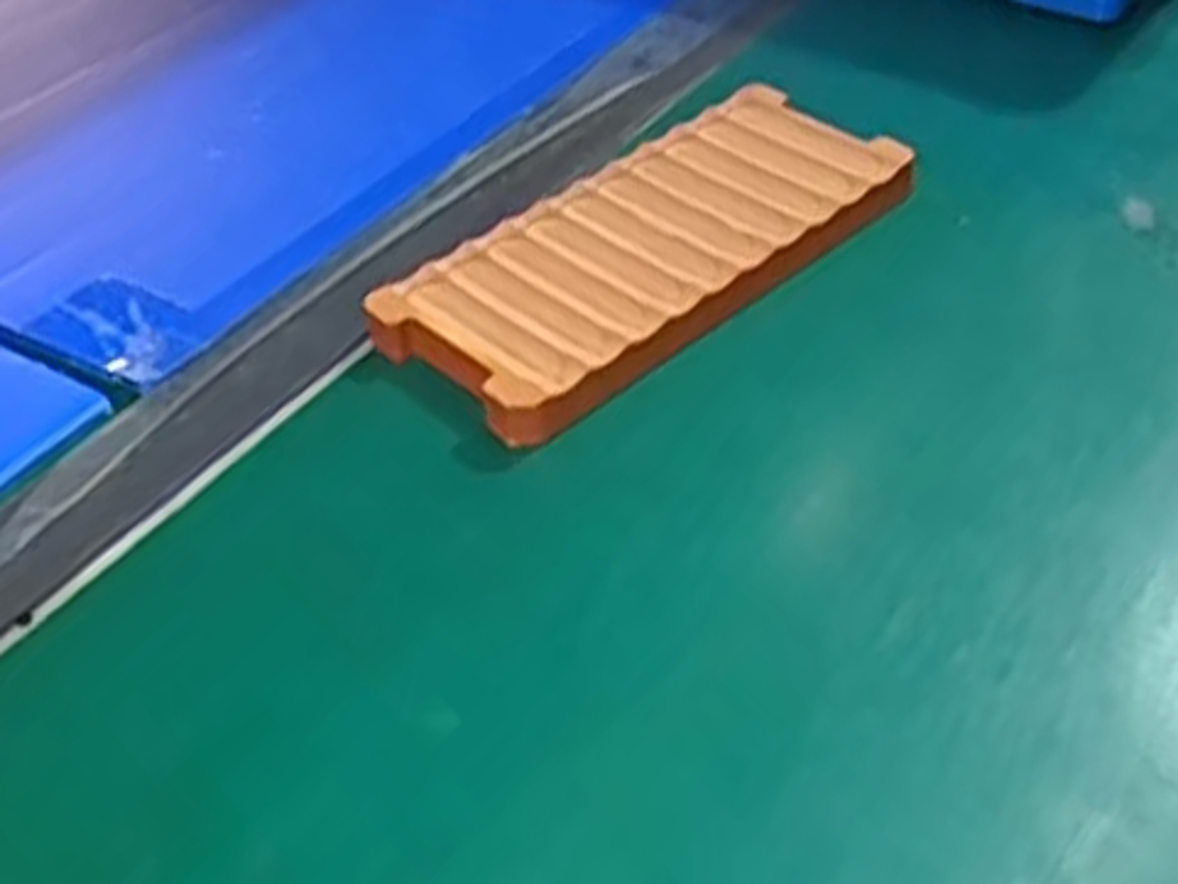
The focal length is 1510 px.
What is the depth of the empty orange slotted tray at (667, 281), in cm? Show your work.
Edge pixels: (441, 375), (880, 135)
Actual size ~ 15.9 cm
Apparent size = sqrt((880 - 441)**2 + (375 - 135)**2) = 500 px
Depth = focal length * actual size / apparent size = 1510 * 15.9 / 500 = 48.0 cm
